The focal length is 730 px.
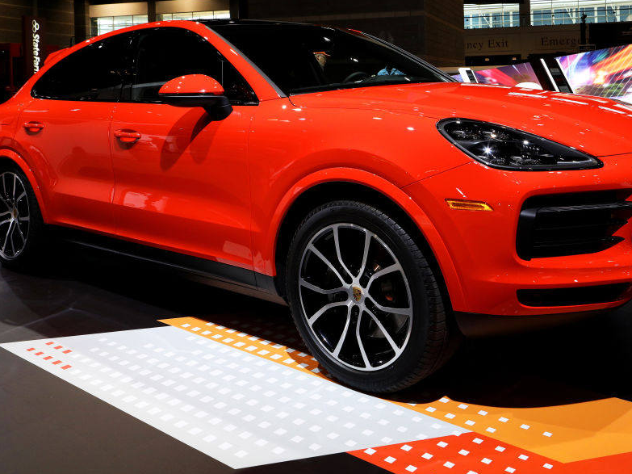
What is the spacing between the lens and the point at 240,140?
280 centimetres

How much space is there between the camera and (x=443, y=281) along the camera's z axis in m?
2.30

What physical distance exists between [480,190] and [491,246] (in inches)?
6.6

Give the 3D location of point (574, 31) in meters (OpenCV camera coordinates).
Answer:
(12.67, -10.06, 35.49)

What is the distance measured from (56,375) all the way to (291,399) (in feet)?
3.12

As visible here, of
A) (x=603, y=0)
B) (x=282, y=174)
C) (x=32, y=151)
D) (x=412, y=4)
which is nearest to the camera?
(x=282, y=174)

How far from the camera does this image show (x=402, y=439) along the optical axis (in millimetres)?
2240

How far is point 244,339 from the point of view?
3209 mm

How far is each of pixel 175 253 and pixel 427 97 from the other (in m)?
1.30

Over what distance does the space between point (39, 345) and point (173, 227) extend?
77 cm

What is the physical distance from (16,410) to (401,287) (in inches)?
53.9

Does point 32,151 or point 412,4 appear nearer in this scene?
point 32,151

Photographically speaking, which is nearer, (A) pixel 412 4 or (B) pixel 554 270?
(B) pixel 554 270

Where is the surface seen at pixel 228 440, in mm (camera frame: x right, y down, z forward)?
(-268, 626, 2277)

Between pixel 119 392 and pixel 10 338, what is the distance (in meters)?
0.91

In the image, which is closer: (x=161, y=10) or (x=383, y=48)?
(x=383, y=48)

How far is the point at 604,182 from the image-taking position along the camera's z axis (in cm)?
216

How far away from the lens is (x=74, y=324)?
3483mm

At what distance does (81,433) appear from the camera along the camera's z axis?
2.35 metres

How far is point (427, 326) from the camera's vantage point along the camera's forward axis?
90.9 inches

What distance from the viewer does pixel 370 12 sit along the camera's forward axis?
13433 mm

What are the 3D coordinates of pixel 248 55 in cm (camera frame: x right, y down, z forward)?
(-28, -74, 301)

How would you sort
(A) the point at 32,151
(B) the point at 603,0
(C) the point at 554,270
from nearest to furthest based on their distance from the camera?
(C) the point at 554,270 → (A) the point at 32,151 → (B) the point at 603,0
